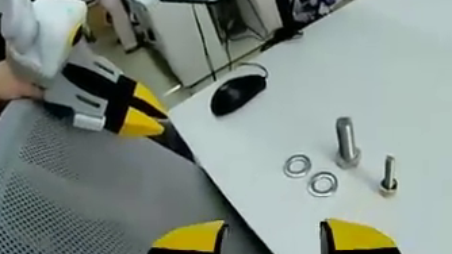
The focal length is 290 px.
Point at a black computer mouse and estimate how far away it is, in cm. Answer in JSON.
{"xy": [240, 88], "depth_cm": 50.3}
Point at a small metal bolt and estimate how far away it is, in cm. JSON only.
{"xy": [348, 156], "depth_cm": 32.3}
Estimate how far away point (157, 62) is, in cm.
271.8
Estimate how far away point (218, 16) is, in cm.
219.8
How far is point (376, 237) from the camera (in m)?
0.087
